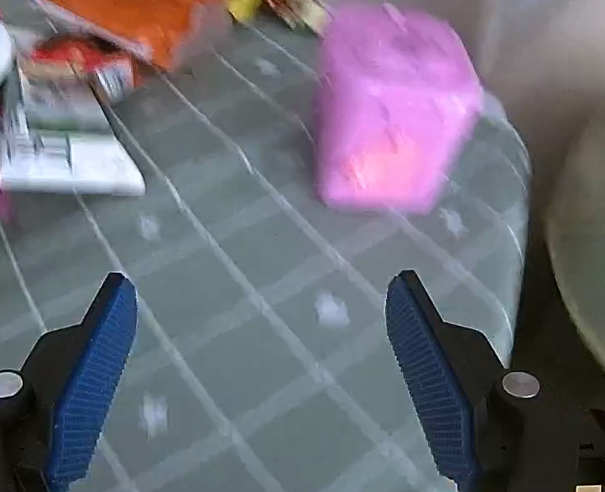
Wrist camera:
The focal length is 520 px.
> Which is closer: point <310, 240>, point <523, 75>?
point <310, 240>
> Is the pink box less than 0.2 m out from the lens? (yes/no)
no
